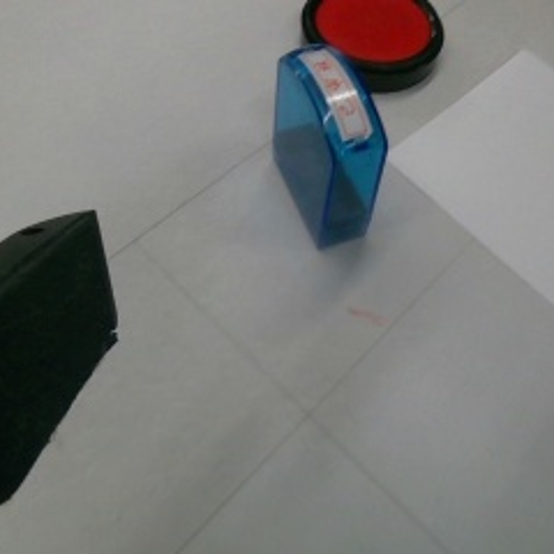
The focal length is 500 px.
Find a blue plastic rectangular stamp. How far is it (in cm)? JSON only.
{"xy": [331, 137], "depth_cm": 15.0}
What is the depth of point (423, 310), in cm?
18.6
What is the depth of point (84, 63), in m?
0.226
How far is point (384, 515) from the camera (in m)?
0.153
